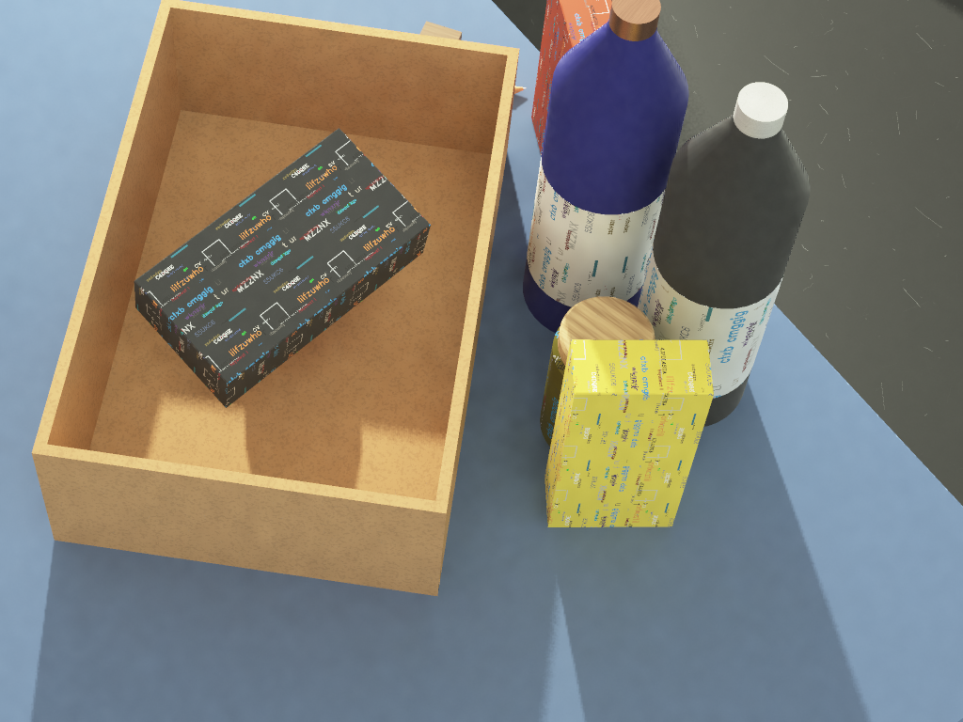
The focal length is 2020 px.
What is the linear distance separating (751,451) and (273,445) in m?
0.336

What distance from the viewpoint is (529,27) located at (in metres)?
2.763

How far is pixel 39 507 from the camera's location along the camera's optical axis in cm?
136.5

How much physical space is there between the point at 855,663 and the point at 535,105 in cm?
49.1

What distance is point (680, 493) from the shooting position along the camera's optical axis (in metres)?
1.345

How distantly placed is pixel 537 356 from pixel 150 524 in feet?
1.022

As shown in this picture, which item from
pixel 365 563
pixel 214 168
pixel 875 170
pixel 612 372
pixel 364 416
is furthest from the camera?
pixel 875 170

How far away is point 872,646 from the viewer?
1.350 metres

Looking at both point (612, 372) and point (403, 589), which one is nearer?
point (612, 372)

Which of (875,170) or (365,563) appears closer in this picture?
(365,563)

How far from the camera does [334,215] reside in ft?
4.419

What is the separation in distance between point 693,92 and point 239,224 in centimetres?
148.1

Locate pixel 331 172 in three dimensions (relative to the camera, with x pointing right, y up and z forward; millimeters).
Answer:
(-101, 127, 1358)

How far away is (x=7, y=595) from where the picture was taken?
4.363 feet

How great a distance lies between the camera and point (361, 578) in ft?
4.401

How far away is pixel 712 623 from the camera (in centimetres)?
135.1

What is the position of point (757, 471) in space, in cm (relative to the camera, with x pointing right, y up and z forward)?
(19.4, -7.8, 141.5)
